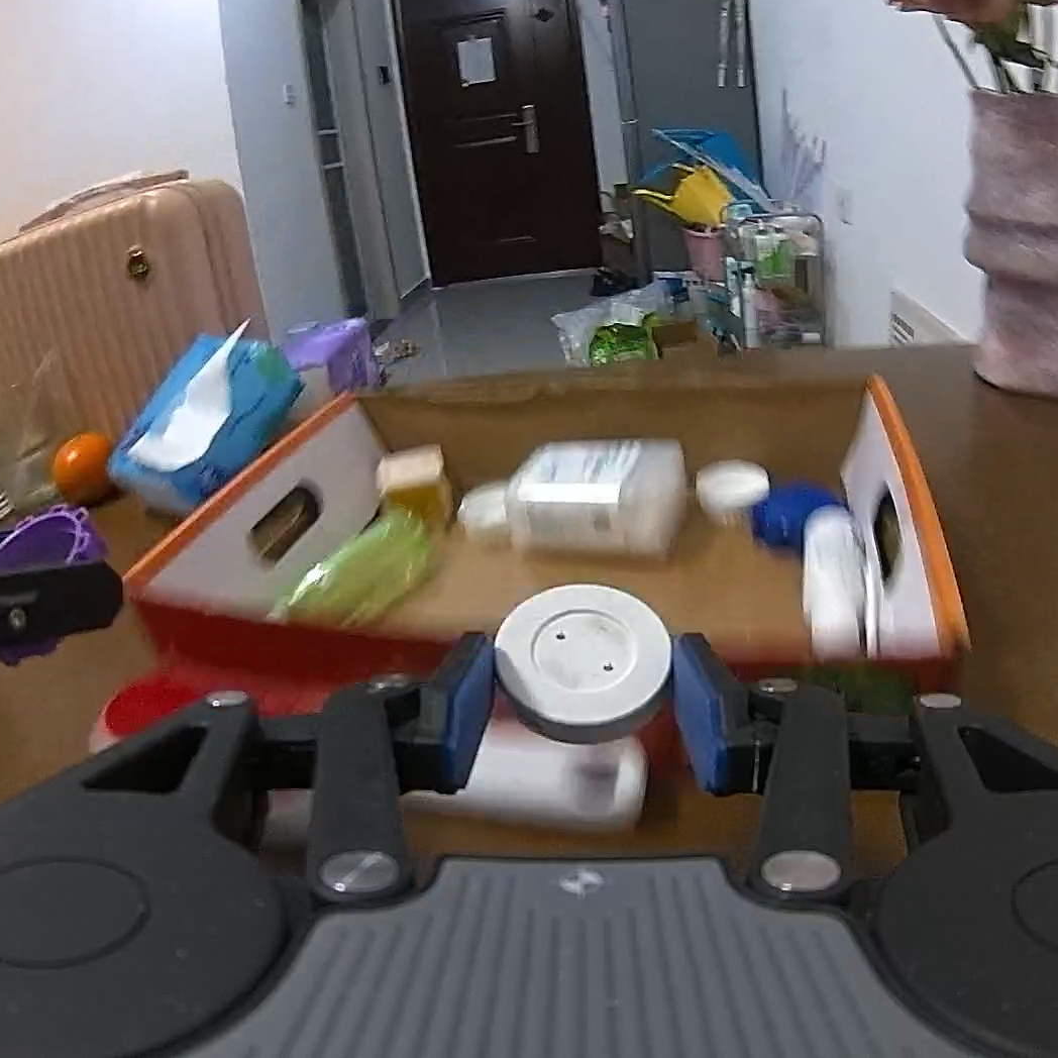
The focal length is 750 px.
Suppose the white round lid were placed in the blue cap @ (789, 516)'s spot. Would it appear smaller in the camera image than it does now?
yes
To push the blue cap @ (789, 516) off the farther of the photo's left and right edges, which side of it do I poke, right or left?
right
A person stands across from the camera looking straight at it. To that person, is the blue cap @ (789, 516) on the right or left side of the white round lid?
left
